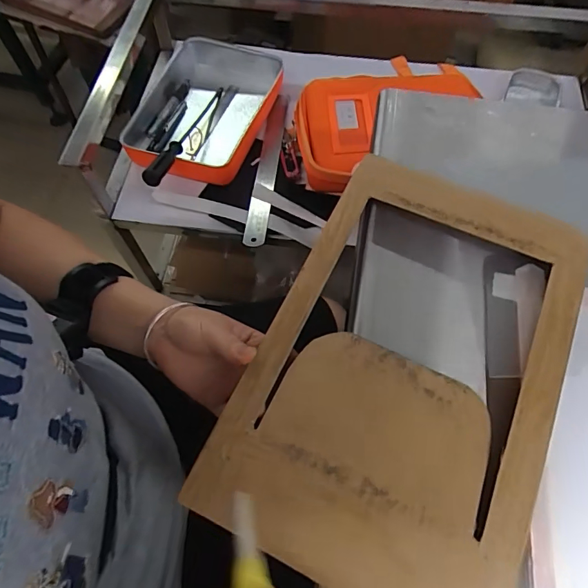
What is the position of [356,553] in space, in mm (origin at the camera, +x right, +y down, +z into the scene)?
(37, 156, 260)

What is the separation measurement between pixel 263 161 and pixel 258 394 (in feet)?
1.611

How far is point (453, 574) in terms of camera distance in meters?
0.255

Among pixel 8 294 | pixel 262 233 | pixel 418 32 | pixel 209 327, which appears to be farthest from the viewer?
pixel 418 32

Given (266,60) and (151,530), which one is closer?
(151,530)

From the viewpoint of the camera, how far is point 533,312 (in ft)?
1.125

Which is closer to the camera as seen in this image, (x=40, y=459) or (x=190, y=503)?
(x=40, y=459)

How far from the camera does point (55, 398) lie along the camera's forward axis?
26.6 cm

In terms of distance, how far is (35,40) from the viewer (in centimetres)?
155.0

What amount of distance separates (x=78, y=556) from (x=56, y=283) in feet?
0.735

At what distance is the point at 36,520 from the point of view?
9.04 inches

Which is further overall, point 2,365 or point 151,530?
point 151,530

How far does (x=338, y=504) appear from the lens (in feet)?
0.889

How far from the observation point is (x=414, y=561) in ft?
0.845

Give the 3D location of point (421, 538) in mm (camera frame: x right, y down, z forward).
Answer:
(78, 148, 263)

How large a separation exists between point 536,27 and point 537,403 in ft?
2.347

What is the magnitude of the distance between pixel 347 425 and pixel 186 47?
31.36 inches

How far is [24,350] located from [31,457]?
0.061 metres

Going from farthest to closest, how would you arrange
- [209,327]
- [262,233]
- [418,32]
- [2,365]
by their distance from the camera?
1. [418,32]
2. [262,233]
3. [209,327]
4. [2,365]

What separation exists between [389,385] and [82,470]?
21.4cm

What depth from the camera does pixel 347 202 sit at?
1.234 feet

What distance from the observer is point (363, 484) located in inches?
10.88

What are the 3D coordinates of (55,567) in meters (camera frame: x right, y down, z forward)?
(-0.130, 0.148, 0.235)
